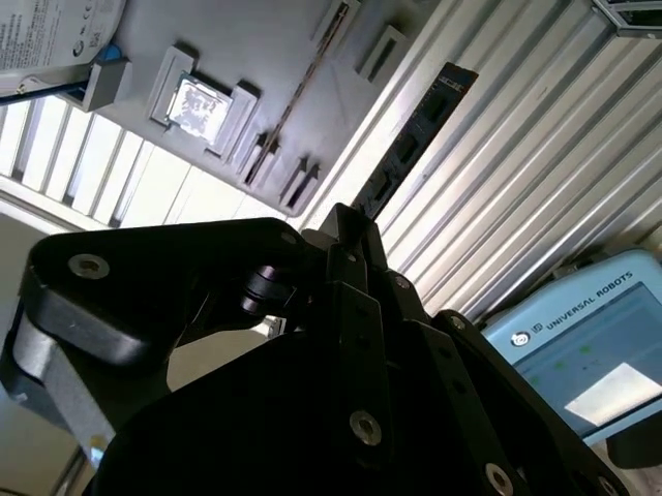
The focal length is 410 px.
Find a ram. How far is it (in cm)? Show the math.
Position in the image: (420, 129)
Edge pixels: (362, 211), (462, 68)
Apparent span = √((462 - 362)² + (211 - 68)²) = 174 px
Real span ≈ 6.0 cm
Distance from the camera = focal length · real span / apparent span = 410 · 6.0 / 174 = 14.1 cm
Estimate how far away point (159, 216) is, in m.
0.344
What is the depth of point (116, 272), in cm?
7.4
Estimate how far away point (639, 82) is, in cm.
29.3
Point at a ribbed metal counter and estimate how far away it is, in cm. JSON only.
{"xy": [538, 154], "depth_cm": 31.9}
